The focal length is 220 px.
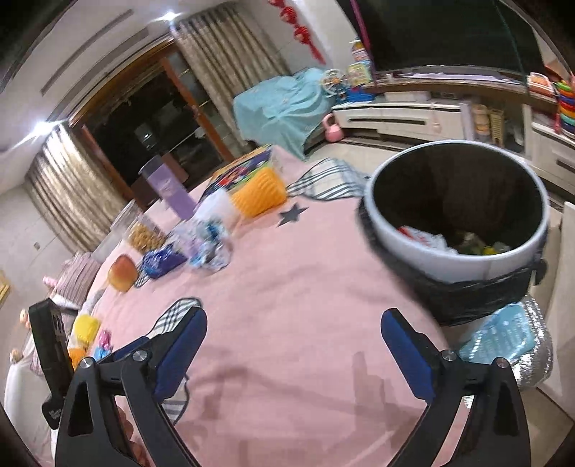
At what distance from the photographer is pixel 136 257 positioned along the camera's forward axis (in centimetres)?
60.6

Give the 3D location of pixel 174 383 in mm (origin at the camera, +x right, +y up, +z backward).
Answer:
(-48, -55, -67)

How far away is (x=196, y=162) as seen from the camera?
3.457 metres

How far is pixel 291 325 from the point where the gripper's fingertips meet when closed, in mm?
63

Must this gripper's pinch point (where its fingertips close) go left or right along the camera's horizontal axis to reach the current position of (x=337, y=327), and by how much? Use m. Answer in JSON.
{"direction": "right", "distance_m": 0.034}

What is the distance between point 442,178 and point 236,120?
2.535 m

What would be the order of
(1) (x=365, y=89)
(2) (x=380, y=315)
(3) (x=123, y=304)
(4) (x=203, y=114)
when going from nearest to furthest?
1. (2) (x=380, y=315)
2. (3) (x=123, y=304)
3. (1) (x=365, y=89)
4. (4) (x=203, y=114)

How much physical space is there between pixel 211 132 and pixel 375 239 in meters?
2.818

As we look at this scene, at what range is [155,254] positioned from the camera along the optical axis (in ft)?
1.172

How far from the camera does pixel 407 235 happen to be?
0.648 feet

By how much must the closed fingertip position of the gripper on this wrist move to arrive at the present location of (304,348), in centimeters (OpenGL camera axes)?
(0.9, -4.4, -3.2)

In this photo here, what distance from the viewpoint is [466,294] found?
0.119m

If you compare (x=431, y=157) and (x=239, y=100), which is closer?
(x=431, y=157)

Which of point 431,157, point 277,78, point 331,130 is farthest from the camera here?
point 277,78

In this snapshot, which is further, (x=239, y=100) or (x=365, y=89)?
(x=239, y=100)

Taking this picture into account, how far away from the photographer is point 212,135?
94.42 inches

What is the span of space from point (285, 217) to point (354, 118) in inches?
62.45

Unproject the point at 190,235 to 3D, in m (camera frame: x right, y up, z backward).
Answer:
(-0.147, 0.015, -0.294)

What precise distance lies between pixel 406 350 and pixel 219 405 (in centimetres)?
16.6

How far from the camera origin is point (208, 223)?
31.1 cm

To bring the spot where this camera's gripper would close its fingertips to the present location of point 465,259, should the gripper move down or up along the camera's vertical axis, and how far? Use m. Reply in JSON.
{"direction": "up", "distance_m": 0.028}

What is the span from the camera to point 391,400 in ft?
0.341

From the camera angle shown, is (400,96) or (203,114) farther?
(203,114)

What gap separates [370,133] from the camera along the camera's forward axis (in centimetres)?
147.7

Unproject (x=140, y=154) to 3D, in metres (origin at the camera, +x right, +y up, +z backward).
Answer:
(-2.398, 1.457, -2.662)

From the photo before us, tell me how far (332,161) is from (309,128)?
5.079ft

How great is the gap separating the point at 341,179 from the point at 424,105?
109.3 cm
